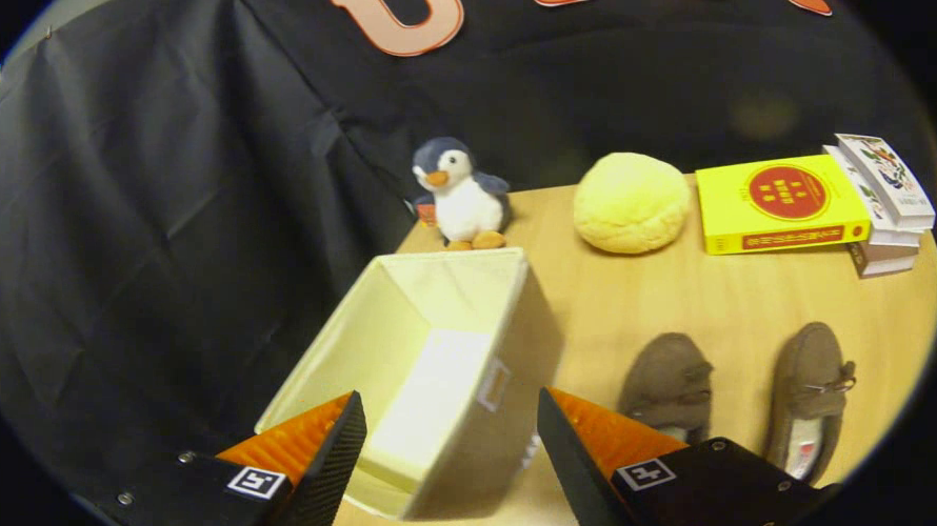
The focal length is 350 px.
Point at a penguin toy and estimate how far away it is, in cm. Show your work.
Pixel: (461, 195)
Endpoints: (431, 205), (503, 179)
Size in the image = √((503 − 431)² + (205 − 179)²) = 77 px
True size ≈ 13.3 cm
Depth = focal length × true size / size in the image = 350 × 13.3 / 77 = 60.5 cm
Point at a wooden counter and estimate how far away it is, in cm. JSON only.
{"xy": [606, 305], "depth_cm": 41.0}
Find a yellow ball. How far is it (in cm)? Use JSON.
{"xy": [630, 201], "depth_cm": 38.6}
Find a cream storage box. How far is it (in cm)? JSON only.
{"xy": [418, 358], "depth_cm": 44.1}
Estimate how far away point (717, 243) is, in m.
0.353
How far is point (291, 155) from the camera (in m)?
0.876
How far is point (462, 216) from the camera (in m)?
0.576
